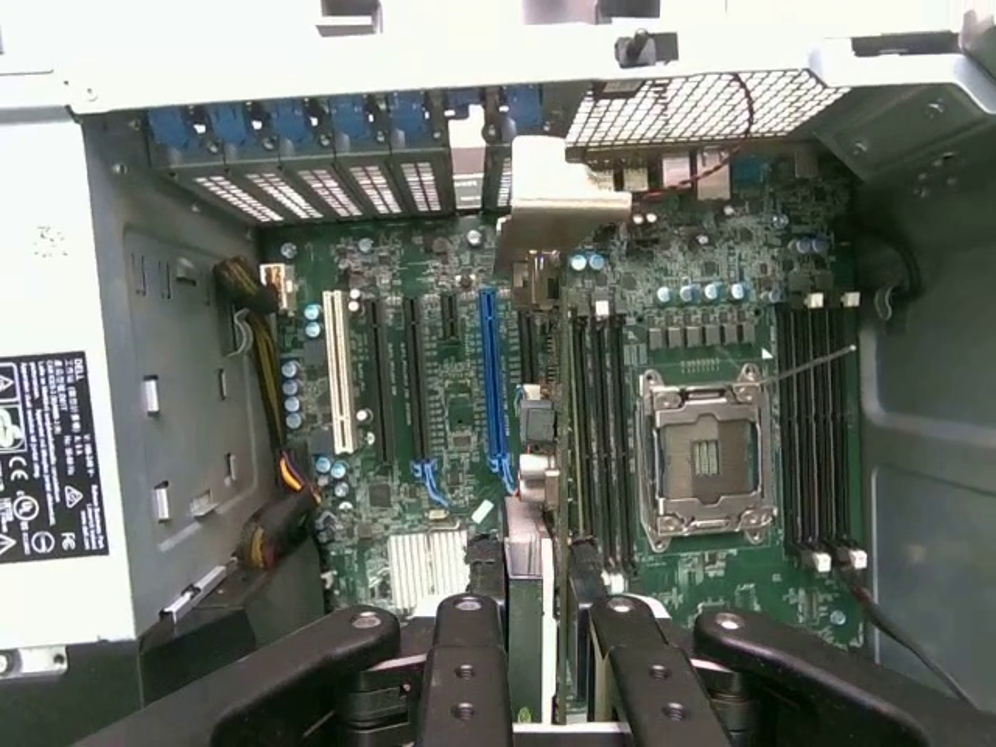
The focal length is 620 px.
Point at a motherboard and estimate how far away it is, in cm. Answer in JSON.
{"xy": [696, 364], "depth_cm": 33.9}
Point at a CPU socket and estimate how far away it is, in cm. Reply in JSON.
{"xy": [704, 450], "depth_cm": 34.0}
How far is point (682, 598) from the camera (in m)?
0.346
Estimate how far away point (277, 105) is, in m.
0.205
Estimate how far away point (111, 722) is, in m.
0.192
